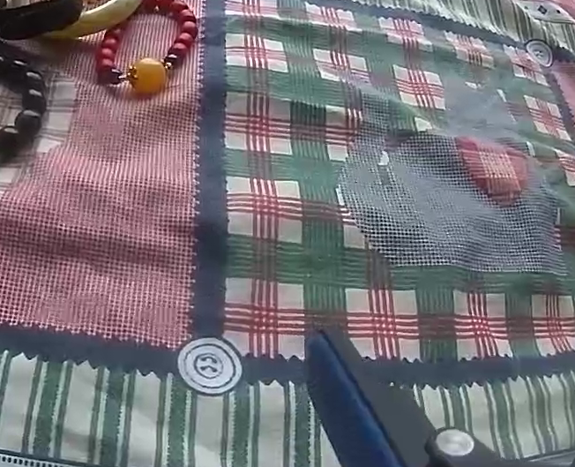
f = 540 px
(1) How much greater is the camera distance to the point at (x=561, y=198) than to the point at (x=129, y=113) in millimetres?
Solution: The point at (x=561, y=198) is 44 mm farther back.
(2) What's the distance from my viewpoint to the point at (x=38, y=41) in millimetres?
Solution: It's 251 mm away.
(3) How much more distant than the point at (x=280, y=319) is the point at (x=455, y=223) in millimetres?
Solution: Roughly 42 mm farther from the camera.
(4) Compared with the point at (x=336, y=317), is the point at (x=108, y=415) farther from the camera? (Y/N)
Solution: N
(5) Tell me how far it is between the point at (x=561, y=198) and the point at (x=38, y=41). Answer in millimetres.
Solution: 301 mm or so.
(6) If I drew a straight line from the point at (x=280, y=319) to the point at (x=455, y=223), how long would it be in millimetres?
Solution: Looks like 101 mm.
